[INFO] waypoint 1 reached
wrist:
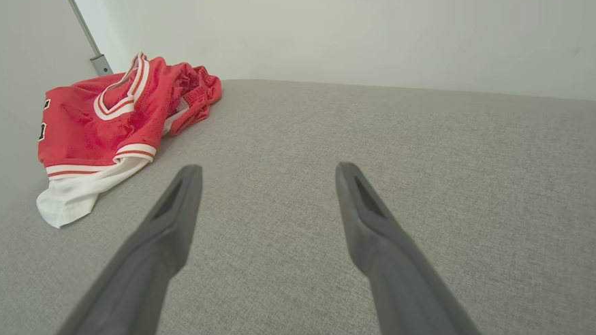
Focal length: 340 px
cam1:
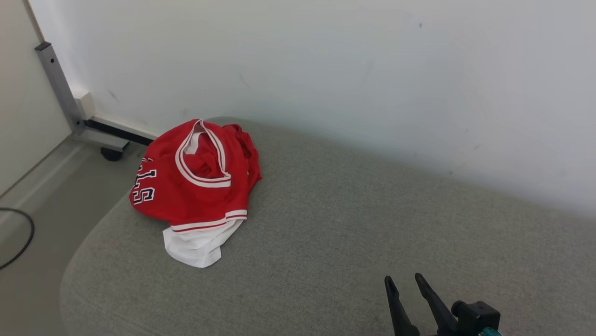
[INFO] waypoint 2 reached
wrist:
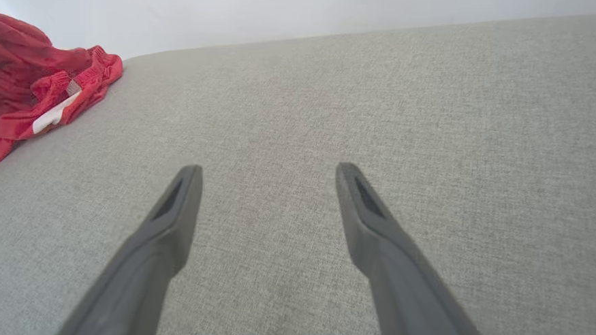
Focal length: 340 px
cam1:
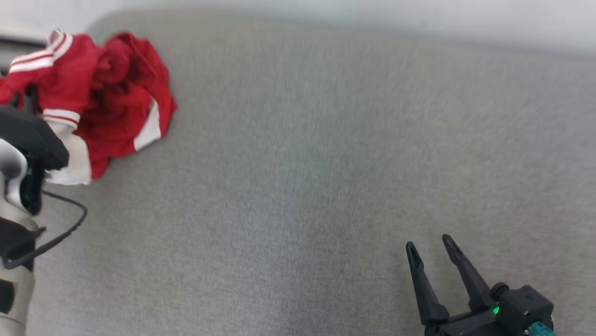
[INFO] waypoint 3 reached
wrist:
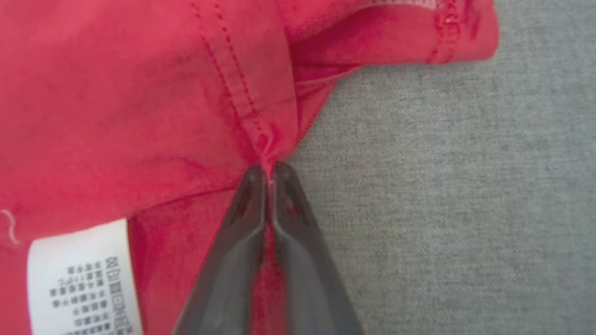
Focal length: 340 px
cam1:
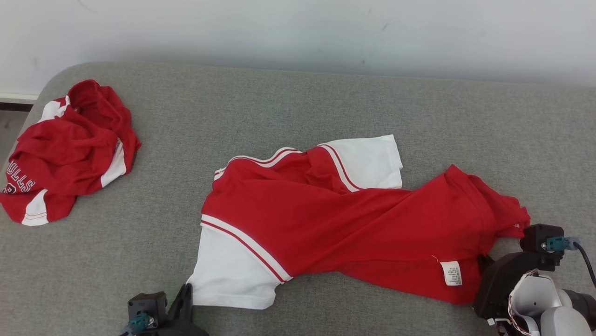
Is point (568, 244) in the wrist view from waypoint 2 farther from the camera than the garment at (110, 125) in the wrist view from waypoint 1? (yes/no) no
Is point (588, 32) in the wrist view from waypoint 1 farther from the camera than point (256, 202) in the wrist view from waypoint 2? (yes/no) yes
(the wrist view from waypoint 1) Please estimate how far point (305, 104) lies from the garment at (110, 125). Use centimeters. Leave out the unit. 24.9
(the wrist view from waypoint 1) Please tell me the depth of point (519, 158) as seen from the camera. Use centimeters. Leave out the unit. 26.3
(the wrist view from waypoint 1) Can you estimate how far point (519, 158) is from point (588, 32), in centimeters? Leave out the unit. 31.1
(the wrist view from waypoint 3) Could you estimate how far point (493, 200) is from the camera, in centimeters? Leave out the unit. 10.0
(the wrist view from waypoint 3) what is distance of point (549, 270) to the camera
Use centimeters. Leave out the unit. 9.7
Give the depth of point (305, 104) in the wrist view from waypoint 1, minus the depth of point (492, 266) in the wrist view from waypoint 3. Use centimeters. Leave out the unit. 33.6
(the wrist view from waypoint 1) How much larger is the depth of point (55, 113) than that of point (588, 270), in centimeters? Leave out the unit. 23.0
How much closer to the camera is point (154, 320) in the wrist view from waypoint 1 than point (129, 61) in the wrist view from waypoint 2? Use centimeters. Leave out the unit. 46.3
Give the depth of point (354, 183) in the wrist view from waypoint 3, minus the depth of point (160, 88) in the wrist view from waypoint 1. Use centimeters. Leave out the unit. -32.1
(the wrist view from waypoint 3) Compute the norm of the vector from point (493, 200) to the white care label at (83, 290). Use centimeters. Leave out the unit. 12.2
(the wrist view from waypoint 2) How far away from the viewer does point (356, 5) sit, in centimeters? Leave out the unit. 52.6
